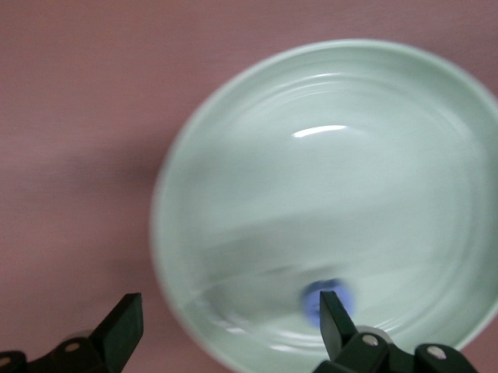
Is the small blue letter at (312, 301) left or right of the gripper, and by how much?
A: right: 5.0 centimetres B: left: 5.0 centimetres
A
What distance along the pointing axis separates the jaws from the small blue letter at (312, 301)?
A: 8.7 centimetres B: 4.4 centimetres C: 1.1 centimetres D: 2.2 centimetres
D
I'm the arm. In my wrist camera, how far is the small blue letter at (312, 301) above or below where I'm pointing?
Down: 1.4 centimetres
